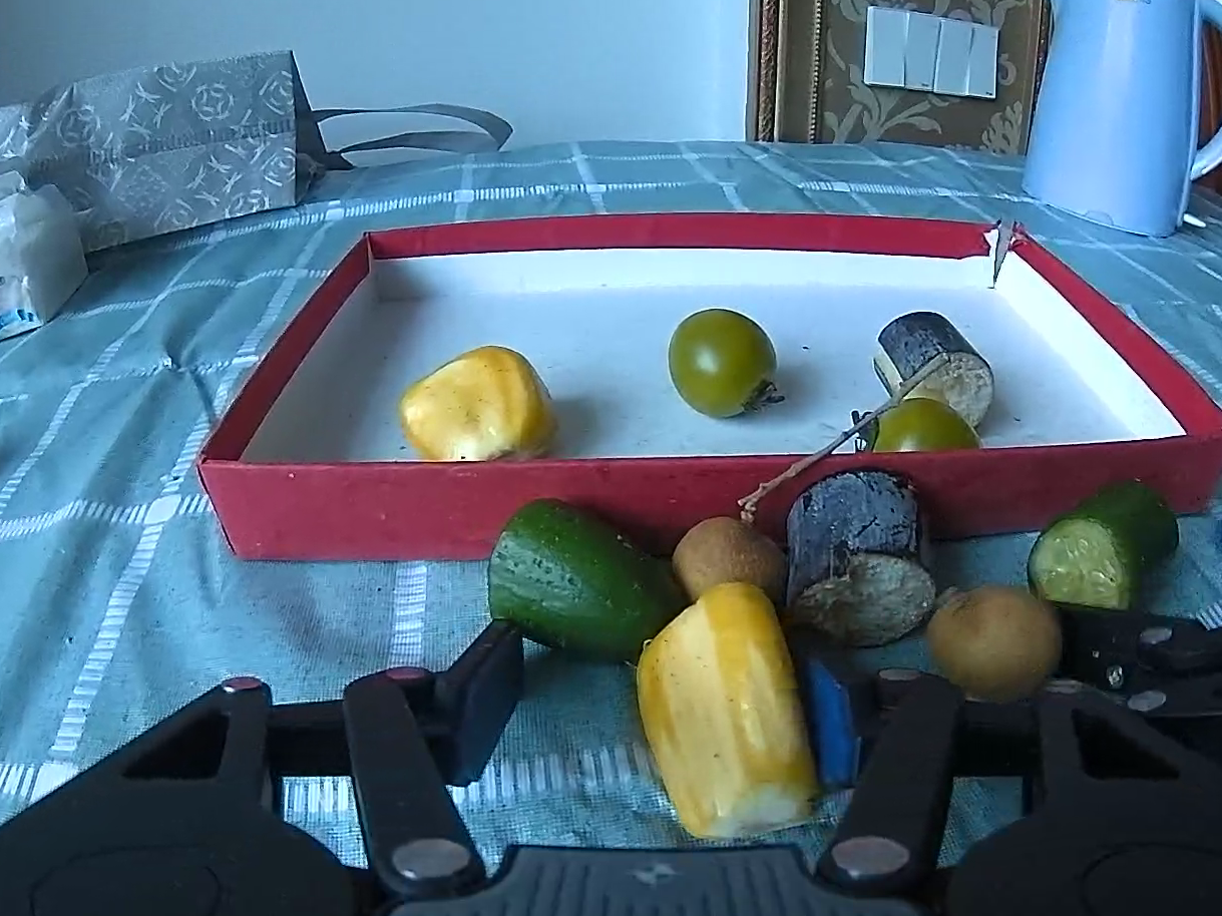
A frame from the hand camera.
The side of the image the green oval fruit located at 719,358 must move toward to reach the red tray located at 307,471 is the left.
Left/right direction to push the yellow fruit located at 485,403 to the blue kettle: right.
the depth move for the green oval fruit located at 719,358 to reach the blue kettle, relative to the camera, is farther
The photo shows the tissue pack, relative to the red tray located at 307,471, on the left.
